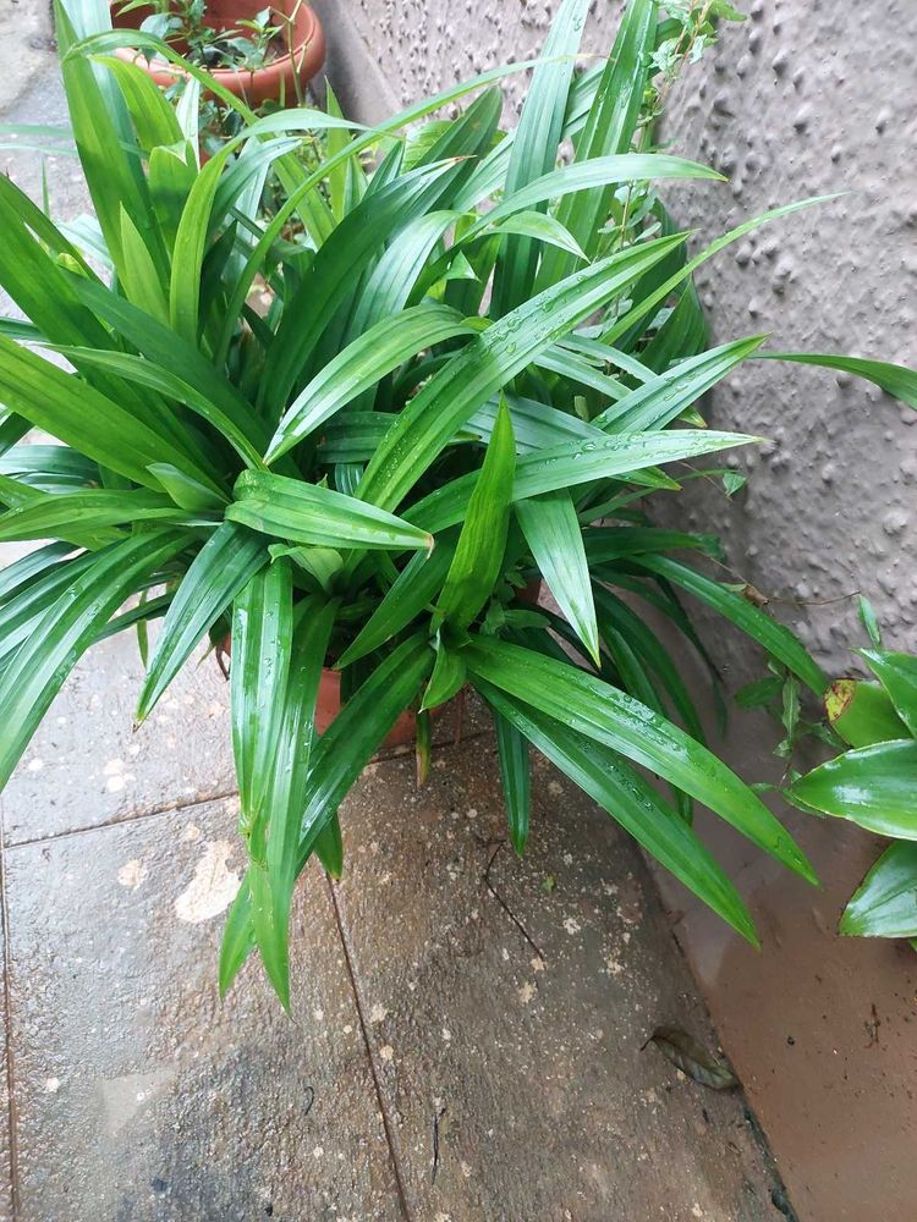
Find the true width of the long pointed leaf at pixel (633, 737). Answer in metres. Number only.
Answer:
0.034
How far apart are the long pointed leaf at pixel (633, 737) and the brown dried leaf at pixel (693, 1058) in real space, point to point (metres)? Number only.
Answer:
0.390
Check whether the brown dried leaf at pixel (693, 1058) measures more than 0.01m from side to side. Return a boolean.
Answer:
true
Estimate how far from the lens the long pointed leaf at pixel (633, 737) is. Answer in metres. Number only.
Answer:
0.692
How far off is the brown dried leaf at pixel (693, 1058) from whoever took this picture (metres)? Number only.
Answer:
0.916
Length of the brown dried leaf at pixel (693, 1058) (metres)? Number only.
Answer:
0.087
